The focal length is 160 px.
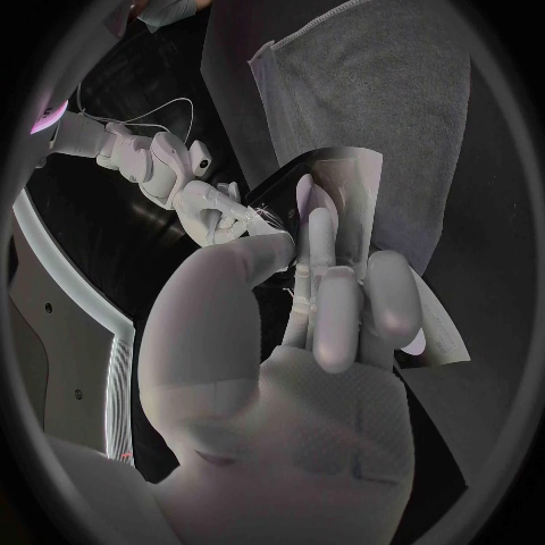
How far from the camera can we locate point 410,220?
4.44 inches

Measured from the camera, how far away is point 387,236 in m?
0.15

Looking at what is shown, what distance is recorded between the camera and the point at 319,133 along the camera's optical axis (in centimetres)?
15.7

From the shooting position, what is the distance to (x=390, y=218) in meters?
0.14

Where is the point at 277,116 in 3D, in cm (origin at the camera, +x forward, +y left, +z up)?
(20.1, -0.5, 20.7)

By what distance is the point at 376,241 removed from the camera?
17.3 cm

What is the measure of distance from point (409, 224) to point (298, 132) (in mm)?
176

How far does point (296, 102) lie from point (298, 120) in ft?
0.07

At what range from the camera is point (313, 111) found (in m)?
0.14

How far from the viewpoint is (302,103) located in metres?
0.14

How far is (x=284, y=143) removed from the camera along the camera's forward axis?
233mm

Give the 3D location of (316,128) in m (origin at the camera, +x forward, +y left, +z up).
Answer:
(0.156, -0.052, 0.146)

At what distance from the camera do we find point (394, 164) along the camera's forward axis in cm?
10.1

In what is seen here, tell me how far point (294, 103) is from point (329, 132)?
0.06 meters

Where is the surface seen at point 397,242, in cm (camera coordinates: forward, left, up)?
(13.9, -14.0, 2.9)
